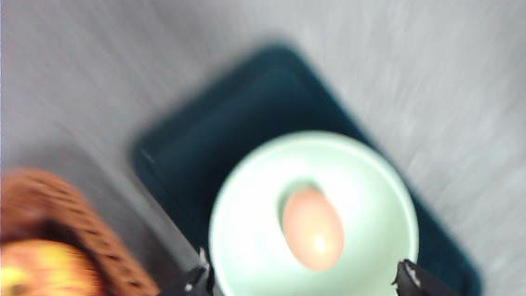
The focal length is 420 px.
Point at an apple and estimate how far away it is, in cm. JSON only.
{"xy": [52, 284], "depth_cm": 24.4}
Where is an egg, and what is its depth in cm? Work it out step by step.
Position in the image: (312, 228)
Edge pixels: (301, 189), (324, 269)
Apparent size = √((324 - 301)² + (269 - 189)²) = 83 px
Real size ≈ 6.2 cm
Depth = focal length · real size / apparent size = 420 · 6.2 / 83 = 31.4 cm
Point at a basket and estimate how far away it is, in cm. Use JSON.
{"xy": [42, 206], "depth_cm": 27.7}
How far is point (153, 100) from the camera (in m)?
0.342
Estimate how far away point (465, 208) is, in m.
0.352
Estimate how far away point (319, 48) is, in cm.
36.0
